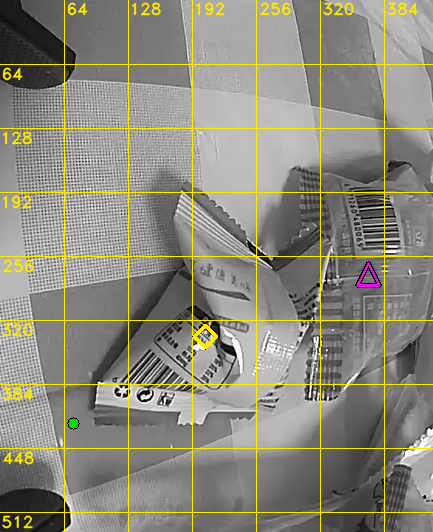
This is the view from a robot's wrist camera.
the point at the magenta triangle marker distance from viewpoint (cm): 14.1
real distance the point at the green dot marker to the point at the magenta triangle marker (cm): 9.5
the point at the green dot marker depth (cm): 11.5
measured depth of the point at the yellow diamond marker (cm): 11.4
